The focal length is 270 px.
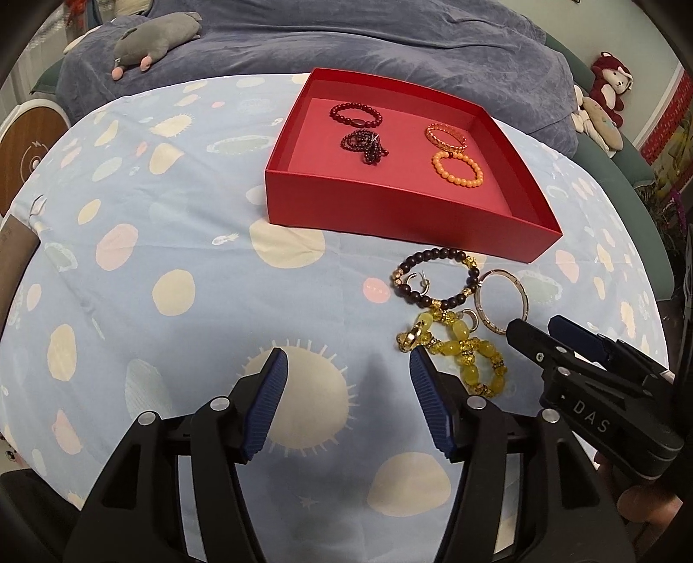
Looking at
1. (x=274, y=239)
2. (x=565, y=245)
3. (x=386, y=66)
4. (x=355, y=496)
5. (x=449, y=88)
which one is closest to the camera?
(x=355, y=496)

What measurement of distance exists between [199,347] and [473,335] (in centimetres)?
18.3

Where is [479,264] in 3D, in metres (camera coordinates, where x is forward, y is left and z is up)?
(0.204, -0.111, 0.014)

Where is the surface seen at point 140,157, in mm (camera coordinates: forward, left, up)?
(203, 227, 136)

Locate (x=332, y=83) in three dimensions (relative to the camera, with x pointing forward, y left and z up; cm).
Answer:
(27.8, 1.9, 25.9)

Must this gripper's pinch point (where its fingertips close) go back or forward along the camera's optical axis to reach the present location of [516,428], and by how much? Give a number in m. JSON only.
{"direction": "back", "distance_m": 0.067}

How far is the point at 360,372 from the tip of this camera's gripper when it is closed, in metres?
0.03

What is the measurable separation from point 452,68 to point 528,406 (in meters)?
1.11

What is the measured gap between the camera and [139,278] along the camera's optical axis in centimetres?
15.0

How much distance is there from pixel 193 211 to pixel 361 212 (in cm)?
13.2

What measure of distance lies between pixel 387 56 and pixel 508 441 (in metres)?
0.97

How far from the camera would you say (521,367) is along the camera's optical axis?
166 mm

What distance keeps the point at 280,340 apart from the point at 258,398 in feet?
0.23

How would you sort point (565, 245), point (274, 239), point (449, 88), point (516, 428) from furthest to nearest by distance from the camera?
point (449, 88) > point (565, 245) > point (274, 239) > point (516, 428)

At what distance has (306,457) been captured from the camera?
12.2 cm

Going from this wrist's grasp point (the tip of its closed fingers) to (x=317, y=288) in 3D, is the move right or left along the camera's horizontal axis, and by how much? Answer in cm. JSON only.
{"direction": "left", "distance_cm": 1.9}

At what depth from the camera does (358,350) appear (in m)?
0.16

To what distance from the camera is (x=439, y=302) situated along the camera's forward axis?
17.5cm

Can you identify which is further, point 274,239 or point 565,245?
point 565,245

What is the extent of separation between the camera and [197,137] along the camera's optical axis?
23.1 centimetres

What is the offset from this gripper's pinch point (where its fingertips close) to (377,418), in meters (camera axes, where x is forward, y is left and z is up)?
(0.008, -0.018, -0.044)

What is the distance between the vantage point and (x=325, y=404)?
13.9cm

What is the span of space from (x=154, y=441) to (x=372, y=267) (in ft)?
0.53

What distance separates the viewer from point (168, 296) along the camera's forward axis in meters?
0.15

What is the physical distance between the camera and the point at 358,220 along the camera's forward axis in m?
0.18

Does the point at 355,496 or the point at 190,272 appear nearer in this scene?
the point at 355,496

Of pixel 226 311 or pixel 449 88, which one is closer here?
pixel 226 311
